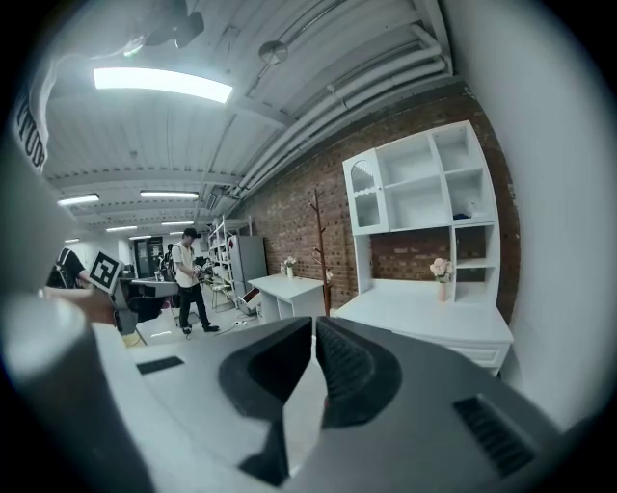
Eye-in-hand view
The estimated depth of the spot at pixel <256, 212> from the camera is 2.9 metres.
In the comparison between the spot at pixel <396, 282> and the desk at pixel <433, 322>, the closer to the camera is the desk at pixel <433, 322>.
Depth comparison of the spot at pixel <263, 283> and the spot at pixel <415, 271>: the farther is the spot at pixel <263, 283>.
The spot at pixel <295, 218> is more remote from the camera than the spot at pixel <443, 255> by 1.2 metres.
